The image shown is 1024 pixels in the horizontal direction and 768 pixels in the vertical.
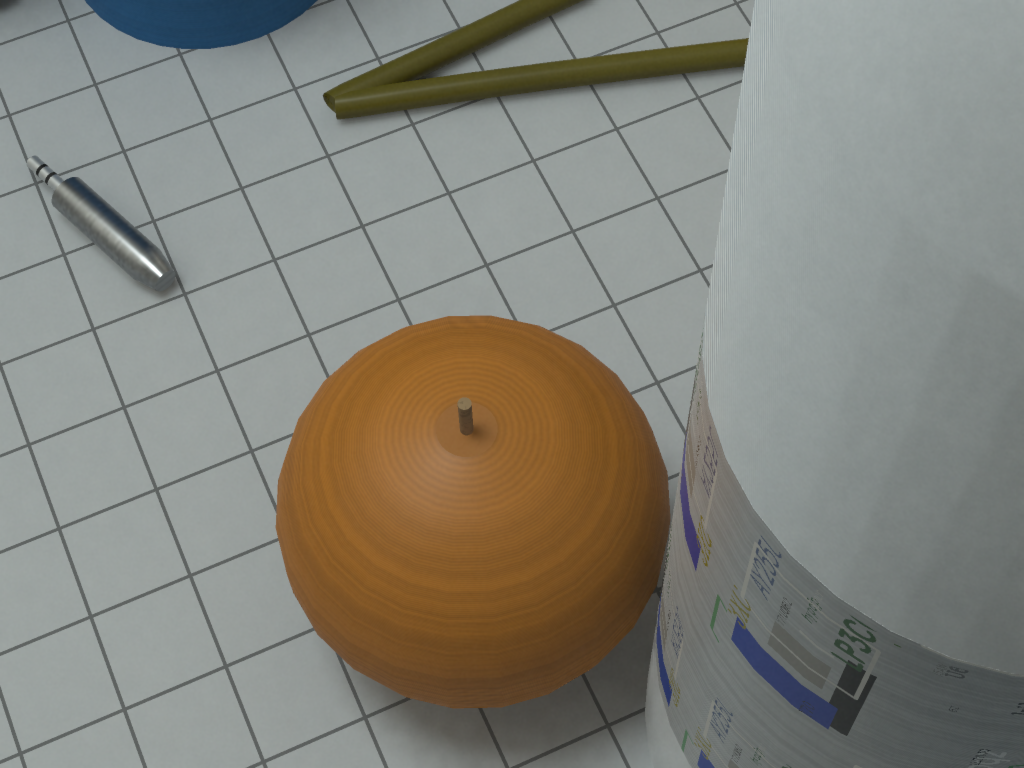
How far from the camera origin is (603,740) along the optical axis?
1.217 feet

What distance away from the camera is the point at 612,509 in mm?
328

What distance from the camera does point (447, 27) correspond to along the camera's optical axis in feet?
1.509

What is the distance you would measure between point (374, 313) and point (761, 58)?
0.827 feet

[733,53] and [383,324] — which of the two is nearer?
[383,324]

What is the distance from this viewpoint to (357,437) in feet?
1.080

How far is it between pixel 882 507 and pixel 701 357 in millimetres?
49

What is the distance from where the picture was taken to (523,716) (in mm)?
374

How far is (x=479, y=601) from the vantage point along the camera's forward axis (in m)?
0.321

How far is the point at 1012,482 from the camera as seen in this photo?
17.6 cm

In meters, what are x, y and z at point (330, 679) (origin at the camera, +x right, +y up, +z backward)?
(-0.039, -0.063, -0.378)

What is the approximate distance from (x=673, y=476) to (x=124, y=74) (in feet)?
0.580

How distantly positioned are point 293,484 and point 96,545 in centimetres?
7.6

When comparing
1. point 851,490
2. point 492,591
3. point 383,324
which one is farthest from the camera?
point 383,324

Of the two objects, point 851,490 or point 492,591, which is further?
point 492,591

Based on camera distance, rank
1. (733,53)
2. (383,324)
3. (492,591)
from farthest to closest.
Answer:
(733,53)
(383,324)
(492,591)

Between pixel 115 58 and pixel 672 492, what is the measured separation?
0.605ft

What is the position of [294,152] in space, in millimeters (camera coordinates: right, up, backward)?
(-54, 57, -442)

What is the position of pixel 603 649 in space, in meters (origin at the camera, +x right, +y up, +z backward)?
(0.018, -0.051, -0.342)

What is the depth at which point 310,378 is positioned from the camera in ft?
1.353

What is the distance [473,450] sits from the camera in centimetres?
32.3

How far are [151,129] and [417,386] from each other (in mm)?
151

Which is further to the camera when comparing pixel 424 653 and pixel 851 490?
pixel 424 653
